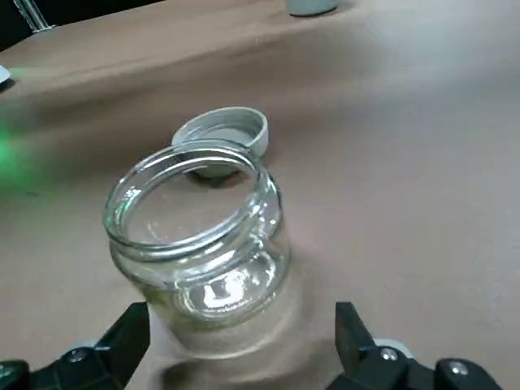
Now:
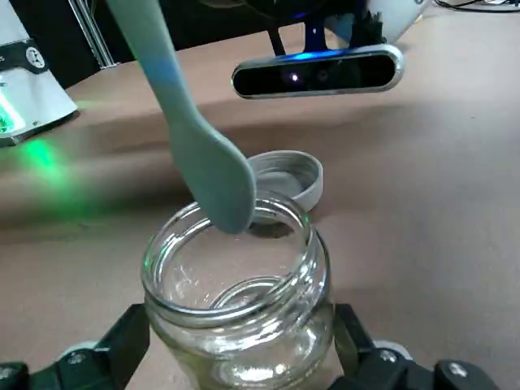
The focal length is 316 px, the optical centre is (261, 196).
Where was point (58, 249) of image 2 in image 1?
[6, 220]
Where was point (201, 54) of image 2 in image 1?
[147, 14]
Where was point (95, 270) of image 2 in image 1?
[48, 236]
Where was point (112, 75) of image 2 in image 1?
[48, 39]
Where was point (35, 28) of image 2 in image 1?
out of view
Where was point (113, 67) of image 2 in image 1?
[48, 30]
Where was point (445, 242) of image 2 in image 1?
[381, 180]
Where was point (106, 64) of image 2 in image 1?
[38, 27]
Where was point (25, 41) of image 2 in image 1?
out of view
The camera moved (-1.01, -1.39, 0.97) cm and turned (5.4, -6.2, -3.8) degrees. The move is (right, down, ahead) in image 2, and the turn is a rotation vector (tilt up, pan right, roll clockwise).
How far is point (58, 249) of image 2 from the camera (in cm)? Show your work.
Same point in image 1: (6, 220)
Lens distortion: small
Without the rotation = (6, 220) rotated by (-5.4, 6.2, 3.8) degrees = (54, 232)
Shift in y = 232 - 249 = -17 px
Pixels from centre = 232 - 196 = 36 px
Depth = (focal length * move down - pixels from centre * move ahead) / shift = (316 * (-1.39) - 36 * 0.97) / (-17) = (-439.24 - 34.92) / (-17) = -474.16 / (-17) = 27.9 cm
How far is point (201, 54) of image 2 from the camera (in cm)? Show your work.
Same point in image 1: (147, 14)
Lens distortion: small
Without the rotation = (147, 14) rotated by (-5.4, 6.2, 3.8) degrees = (199, 51)
Shift in y = 51 - 54 = -3 px, too small to triangulate
Estimated depth: about 100.1 cm
